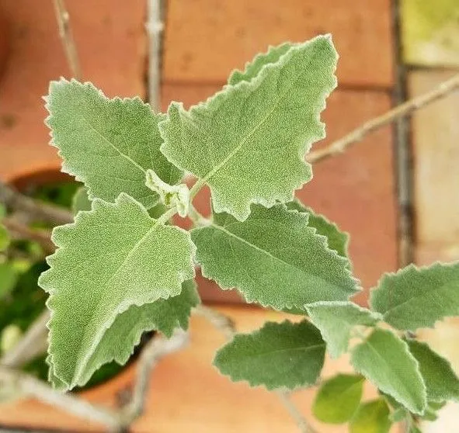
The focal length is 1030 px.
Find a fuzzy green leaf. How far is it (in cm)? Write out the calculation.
Position in the image: (107, 276)
Endpoints: (50, 354), (152, 219)
Apparent span = sqrt((152 - 50)**2 + (354 - 219)**2) = 169 px
True span ~ 5.0 cm
Distance from the camera = focal length * true span / apparent span = 1030 * 5.0 / 169 = 30.5 cm
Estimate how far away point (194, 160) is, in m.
0.31
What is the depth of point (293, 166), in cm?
30.3
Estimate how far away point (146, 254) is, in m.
0.31
